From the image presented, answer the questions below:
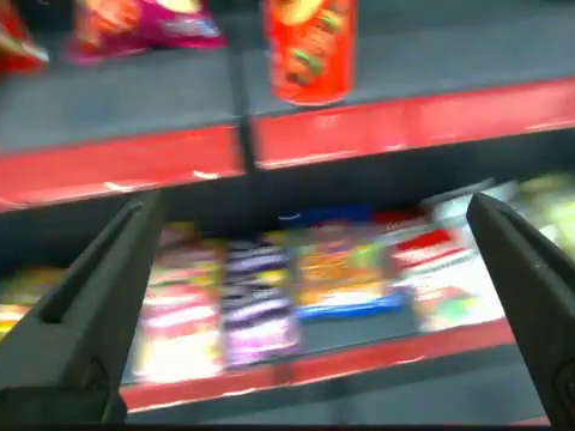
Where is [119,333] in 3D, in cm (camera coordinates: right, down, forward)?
(-4.0, 2.8, 9.2)

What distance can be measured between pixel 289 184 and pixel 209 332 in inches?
11.95

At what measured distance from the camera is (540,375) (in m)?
0.089

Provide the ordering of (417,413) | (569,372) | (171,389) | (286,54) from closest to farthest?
(569,372) → (286,54) → (171,389) → (417,413)

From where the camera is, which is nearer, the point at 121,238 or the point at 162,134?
the point at 121,238

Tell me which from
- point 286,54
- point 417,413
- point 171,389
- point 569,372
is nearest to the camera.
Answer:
point 569,372

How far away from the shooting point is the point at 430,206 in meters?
0.765

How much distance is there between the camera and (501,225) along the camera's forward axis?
107 millimetres

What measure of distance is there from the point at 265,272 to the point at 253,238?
0.297ft

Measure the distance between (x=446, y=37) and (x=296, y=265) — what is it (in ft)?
1.359

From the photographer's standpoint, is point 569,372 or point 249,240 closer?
point 569,372

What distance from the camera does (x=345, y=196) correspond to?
78.5cm

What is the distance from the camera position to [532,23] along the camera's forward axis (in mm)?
414

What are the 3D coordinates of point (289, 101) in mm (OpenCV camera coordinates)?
(2, -91, 313)

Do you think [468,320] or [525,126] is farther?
[468,320]

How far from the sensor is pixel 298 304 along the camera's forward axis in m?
0.626

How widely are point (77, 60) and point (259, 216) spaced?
0.426 m

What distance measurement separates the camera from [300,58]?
0.287m

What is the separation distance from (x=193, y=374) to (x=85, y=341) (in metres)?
0.561

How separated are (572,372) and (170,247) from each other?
2.429 ft

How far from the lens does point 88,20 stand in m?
0.413

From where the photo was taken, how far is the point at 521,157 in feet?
2.604

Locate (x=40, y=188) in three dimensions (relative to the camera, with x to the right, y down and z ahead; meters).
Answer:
(-0.194, -0.021, 0.306)
